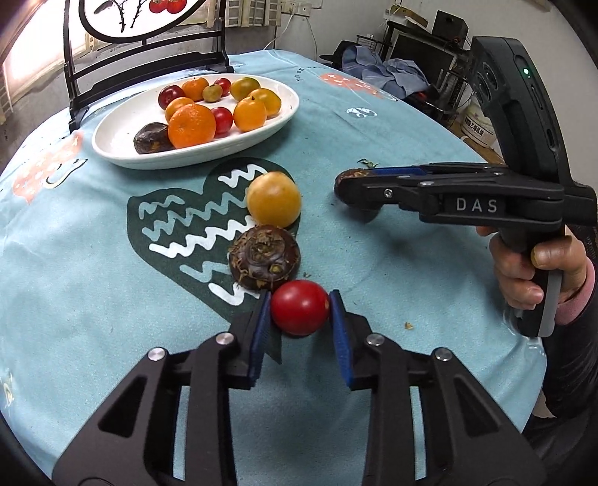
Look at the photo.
depth from camera for pixel [351, 152] That's 23.7 cm.
Pixel [441, 268] and pixel [335, 108]: which is further from the camera? Pixel [335, 108].
Depth of pixel [152, 150] from the viewer? I'd say 17.0 cm.
in the picture how much farther away pixel [257, 95] is than pixel [354, 383] Depth difference is 16.1 cm.
What's the depth of pixel [108, 214] in this frame? Looks like 14.4 cm.
